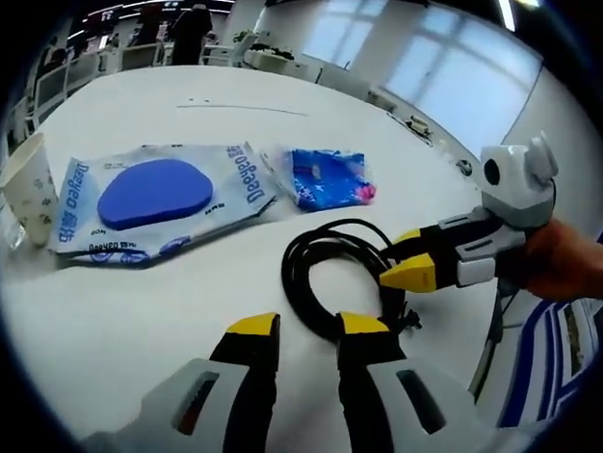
Depth ordering question: the small blue packet at <327, 178> in front of the blue disc at <148, 196> relative to the camera?
Answer:
No.
What's the z-distance of the spot at <353, 253> from the camera?
Answer:
~18 centimetres.
The spot at <303, 82> is further than the spot at <387, 219> by how much?
Answer:
~58 centimetres.
What depth does the camera see the spot at <325, 384> at?
Answer:
~10 centimetres.
Estimate how far from the lens the spot at <369, 235> is.
Answer:
~21 centimetres.
What's the depth to the spot at <378, 208>?
Answer:
~26 centimetres.
Compute the depth of the spot at <221, 132> in camera coordinates.
Answer:
~25 centimetres.
